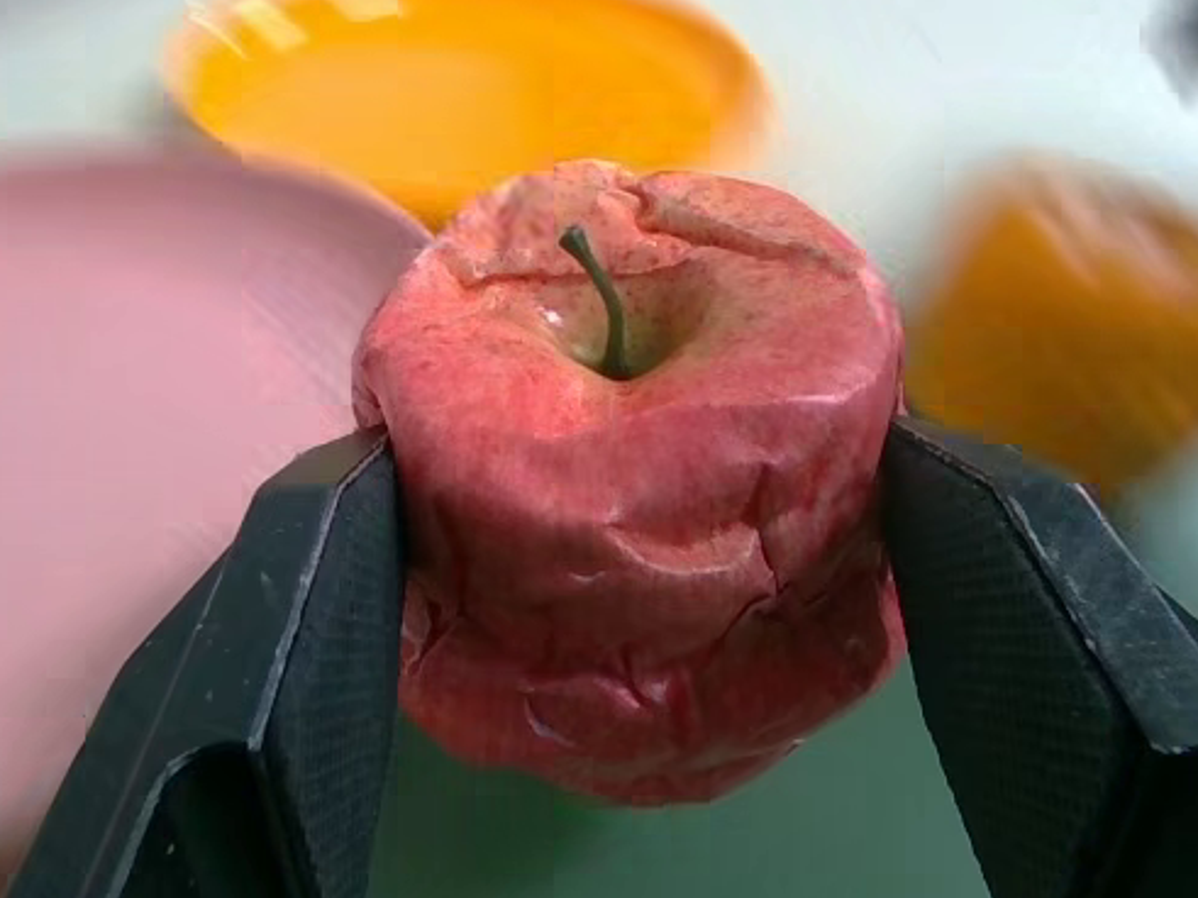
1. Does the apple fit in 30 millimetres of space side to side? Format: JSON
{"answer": false}
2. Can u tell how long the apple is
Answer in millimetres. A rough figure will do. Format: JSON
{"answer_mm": 75}
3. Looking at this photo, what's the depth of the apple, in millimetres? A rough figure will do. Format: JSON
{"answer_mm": 86}
